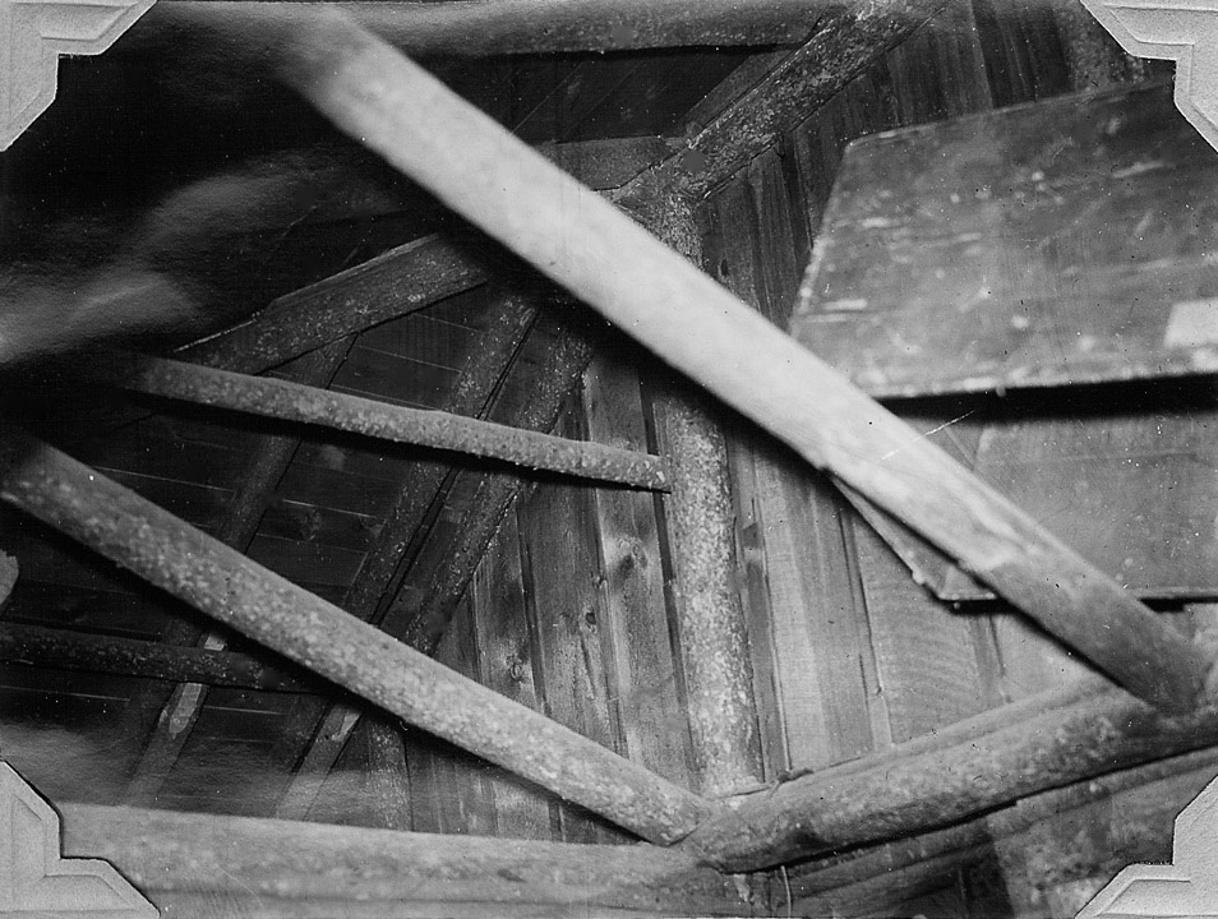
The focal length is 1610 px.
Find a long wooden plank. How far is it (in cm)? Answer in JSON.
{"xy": [721, 345], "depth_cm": 330.3}
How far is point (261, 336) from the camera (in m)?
4.88
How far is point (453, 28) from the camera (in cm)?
384.3
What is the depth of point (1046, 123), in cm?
363.0
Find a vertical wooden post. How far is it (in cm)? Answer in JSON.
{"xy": [704, 560], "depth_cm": 449.3}
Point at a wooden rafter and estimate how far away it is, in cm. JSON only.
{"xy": [386, 423], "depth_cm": 455.6}
